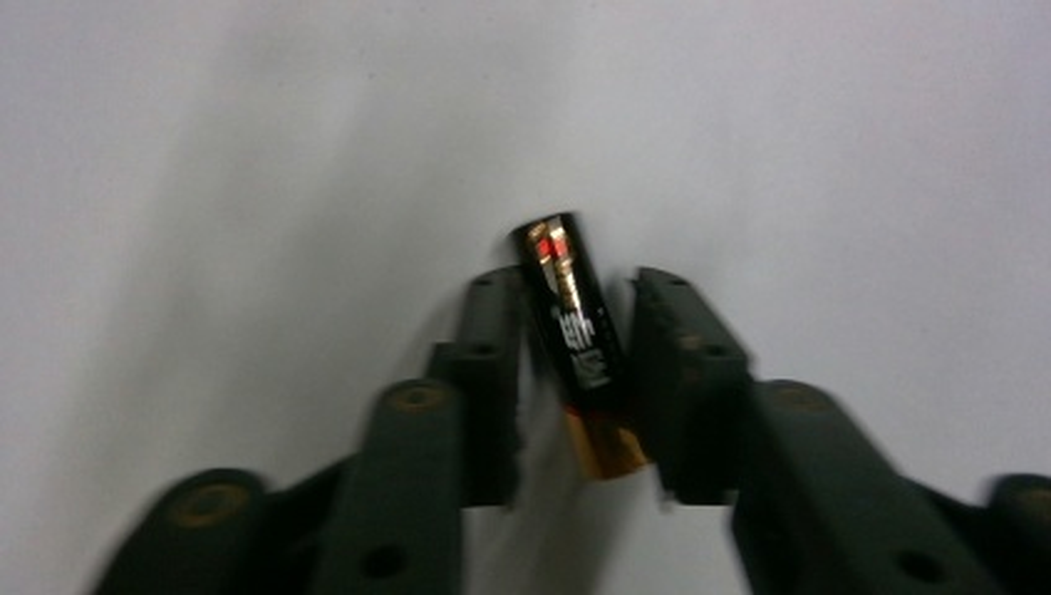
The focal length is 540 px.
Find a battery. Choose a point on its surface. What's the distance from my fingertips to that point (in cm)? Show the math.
Where the fingertips would meet: at (571, 333), depth: about 11.4 cm
Battery: at (571, 313), depth: about 9.2 cm
Ahead = object depth - fingertip depth = 9.2 - 11.4 = -2.2 cm
Right of the fingertips: about -0.2 cm
Down from the fingertips: about -0.5 cm
Straight-line distance = sqrt(ahead^2 + right^2 + down^2) = sqrt((-2.2)^2 + (-0.2)^2 + (-0.5)^2) = 2.3 cm
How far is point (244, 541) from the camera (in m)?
0.051
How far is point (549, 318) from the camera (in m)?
0.092
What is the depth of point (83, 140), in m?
0.108
